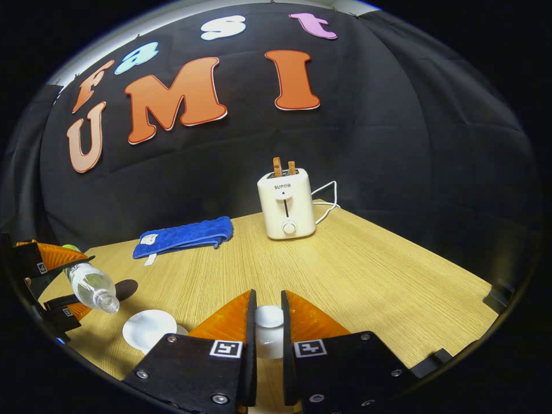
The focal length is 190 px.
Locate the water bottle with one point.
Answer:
(92, 286)

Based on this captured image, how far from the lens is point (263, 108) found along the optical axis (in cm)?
54.4

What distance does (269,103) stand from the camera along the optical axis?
1.771ft

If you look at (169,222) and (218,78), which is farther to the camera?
(169,222)

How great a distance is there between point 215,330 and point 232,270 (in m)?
0.279

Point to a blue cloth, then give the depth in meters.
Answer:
[184, 237], 0.497 meters

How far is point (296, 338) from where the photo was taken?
74 mm

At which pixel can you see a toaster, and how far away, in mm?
[286,202], 413 mm

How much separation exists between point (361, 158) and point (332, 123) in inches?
7.10

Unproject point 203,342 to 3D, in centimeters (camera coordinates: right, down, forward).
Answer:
(-3.3, 7.3, 6.0)

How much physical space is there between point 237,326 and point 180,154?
616mm

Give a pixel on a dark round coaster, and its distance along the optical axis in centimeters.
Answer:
(126, 288), 27.4 centimeters

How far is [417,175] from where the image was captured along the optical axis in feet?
1.618

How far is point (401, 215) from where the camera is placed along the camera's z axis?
0.577m

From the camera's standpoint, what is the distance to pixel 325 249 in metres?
0.365

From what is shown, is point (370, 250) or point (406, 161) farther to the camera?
point (406, 161)

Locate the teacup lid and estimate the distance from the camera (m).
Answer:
(268, 322), 0.101 m

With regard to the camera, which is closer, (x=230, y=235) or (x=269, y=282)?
(x=269, y=282)

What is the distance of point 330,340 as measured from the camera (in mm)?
62

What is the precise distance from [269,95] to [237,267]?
1.975ft

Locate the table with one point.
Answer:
(385, 276)

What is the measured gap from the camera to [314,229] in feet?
1.458

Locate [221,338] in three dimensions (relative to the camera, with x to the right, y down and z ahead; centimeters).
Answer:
(-2.7, 7.8, 7.0)
